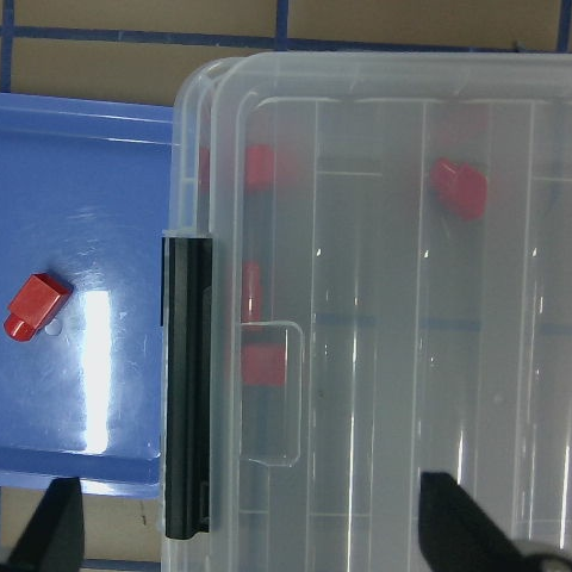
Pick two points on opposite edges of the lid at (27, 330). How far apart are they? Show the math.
True span ≈ 32.7 cm
Opposite edges: (20, 485), (40, 97)
Span in the image = √((40 − 20)² + (485 − 97)²) = 389 px
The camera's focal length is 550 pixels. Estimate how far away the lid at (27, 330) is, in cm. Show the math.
Depth = focal length × true span / span in the image = 550 × 32.7 / 389 = 46.2 cm
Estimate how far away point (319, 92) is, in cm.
32.3
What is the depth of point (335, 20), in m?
0.469
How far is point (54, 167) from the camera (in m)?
0.478
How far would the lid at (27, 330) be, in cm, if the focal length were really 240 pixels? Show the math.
Depth = focal length × true span / span in the image = 240 × 32.7 / 389 = 20.2 cm
